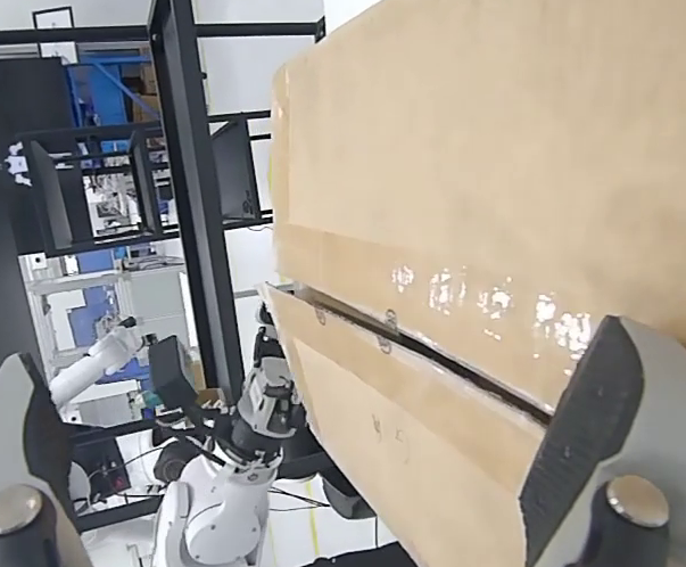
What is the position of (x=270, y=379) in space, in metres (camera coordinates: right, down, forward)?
(-0.073, 0.099, 0.517)

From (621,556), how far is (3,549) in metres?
0.079

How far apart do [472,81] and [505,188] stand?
0.029 metres

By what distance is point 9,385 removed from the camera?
9.8 cm

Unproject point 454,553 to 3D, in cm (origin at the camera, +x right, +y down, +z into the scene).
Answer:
(3.7, 9.5, 18.6)

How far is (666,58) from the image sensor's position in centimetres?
9.5

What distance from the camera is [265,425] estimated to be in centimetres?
51.5

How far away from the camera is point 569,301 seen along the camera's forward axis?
12.1cm

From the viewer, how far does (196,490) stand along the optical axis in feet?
1.800

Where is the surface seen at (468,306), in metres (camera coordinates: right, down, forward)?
(0.034, 0.009, 0.156)

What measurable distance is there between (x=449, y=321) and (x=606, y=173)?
70 mm

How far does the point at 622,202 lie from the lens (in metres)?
0.105

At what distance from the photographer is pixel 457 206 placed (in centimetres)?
15.5

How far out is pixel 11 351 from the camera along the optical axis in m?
0.809

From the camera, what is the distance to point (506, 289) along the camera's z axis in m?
0.140
